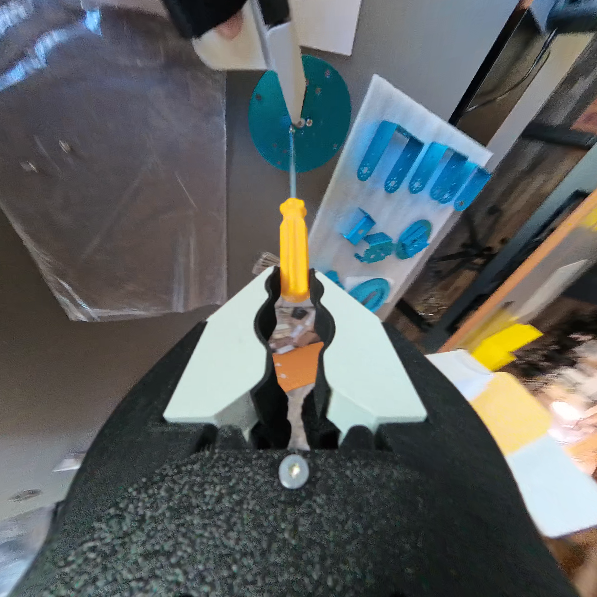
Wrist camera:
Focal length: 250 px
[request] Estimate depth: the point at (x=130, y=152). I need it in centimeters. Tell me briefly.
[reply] From the lens, the point at (x=130, y=152) is about 21.1 centimeters away.
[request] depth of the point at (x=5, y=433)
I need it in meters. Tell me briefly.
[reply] Along the camera's viewing axis, the point at (x=5, y=433) is 0.342 meters out.
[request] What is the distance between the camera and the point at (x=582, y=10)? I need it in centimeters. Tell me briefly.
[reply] The point at (x=582, y=10) is at a depth of 26.8 centimeters.
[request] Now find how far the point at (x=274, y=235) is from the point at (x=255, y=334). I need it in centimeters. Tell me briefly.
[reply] The Euclidean distance from the point at (x=255, y=334) to the point at (x=274, y=235) measures 25.7 centimeters.
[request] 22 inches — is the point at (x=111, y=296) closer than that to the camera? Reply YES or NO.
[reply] YES
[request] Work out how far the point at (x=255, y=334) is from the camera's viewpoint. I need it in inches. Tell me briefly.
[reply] Along the camera's viewing axis, the point at (x=255, y=334) is 3.5 inches out.
